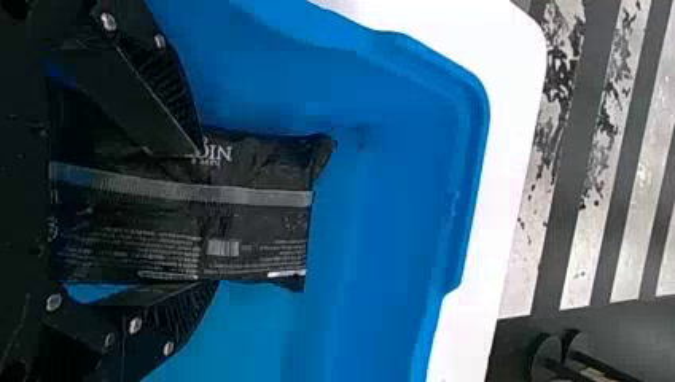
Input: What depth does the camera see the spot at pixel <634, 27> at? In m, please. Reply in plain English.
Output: The spot at pixel <634, 27> has a depth from the camera of 2.10 meters.
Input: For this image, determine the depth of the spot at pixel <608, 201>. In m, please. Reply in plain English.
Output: The camera depth at the spot at pixel <608, 201> is 2.22 meters.
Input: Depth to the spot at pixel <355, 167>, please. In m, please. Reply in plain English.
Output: Measured from the camera, the spot at pixel <355, 167> is 0.24 meters away.
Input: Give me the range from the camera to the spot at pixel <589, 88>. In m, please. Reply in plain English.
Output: The camera depth at the spot at pixel <589, 88> is 1.91 meters.
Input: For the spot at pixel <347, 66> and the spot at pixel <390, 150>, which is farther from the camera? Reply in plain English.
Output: From the camera's viewpoint, the farther of the spot at pixel <347, 66> and the spot at pixel <390, 150> is the spot at pixel <390, 150>.
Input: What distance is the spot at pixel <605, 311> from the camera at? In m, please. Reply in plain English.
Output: Seen from the camera, the spot at pixel <605, 311> lies at a depth of 2.42 meters.
